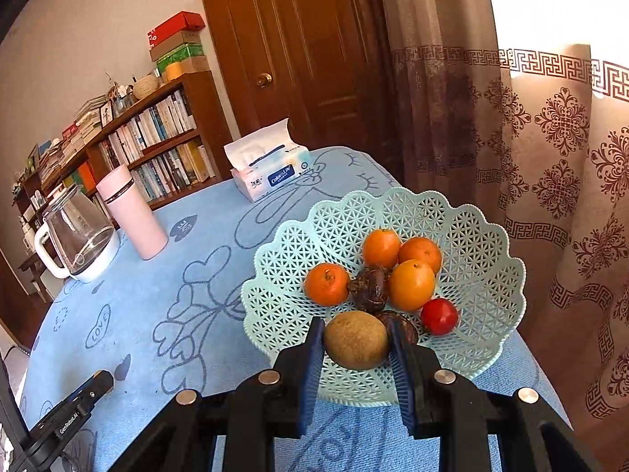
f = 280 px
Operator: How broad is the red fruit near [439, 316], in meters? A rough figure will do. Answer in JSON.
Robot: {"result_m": 0.03}
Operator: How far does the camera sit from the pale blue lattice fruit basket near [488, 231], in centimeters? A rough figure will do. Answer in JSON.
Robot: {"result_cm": 22}
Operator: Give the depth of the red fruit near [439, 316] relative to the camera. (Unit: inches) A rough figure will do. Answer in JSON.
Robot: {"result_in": 8}
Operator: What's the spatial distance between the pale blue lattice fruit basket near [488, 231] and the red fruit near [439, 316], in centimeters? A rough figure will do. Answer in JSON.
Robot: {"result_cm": 9}
